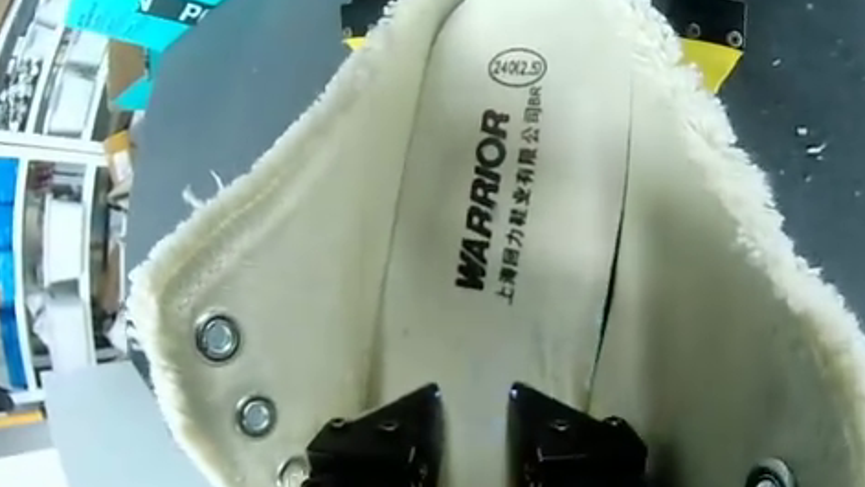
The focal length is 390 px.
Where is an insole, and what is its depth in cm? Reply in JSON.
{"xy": [515, 168], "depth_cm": 10.3}
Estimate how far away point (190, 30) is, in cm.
24.2
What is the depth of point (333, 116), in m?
0.083
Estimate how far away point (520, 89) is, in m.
0.100
